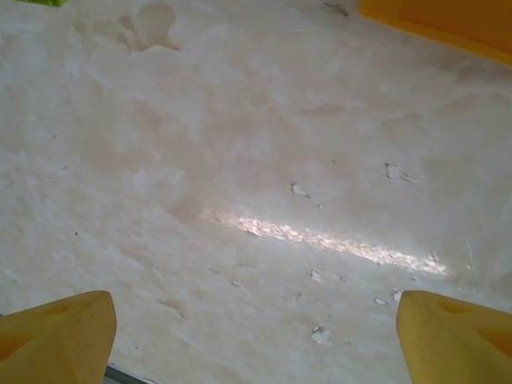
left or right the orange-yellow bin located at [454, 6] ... Right.
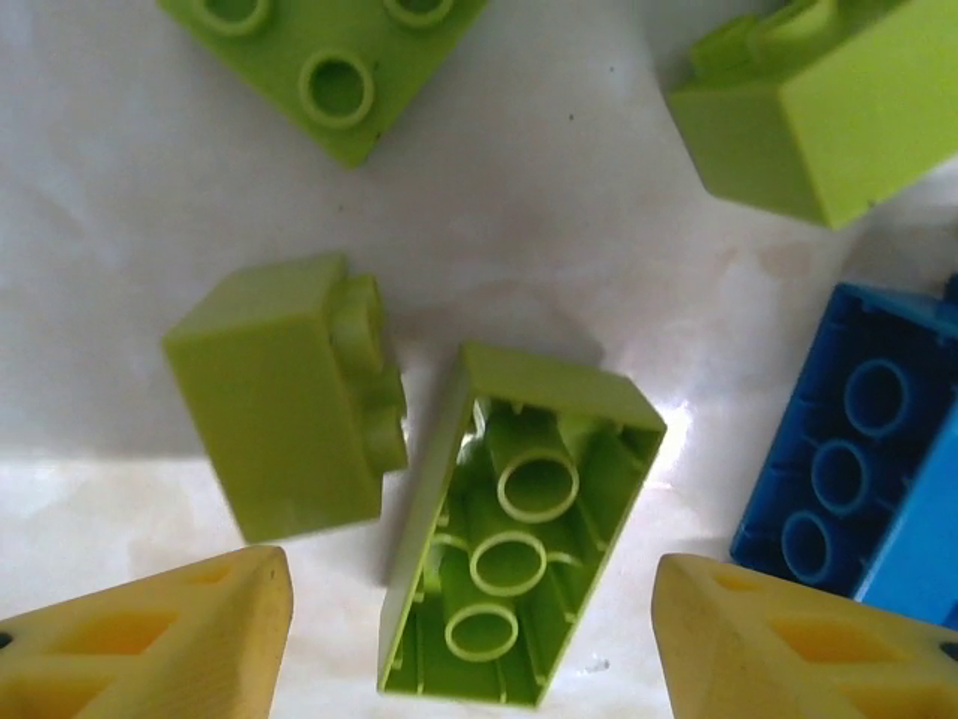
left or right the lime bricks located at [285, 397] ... Left.
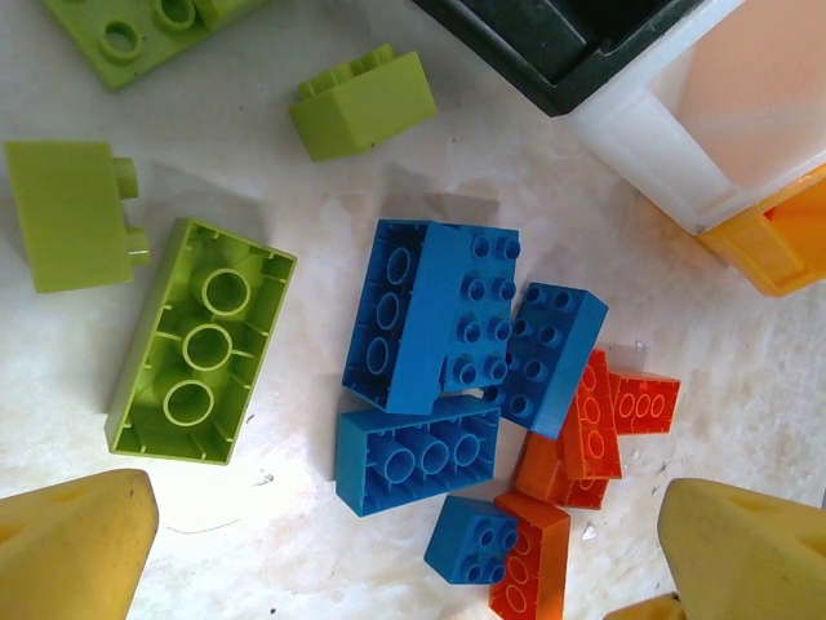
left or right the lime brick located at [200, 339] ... Left.
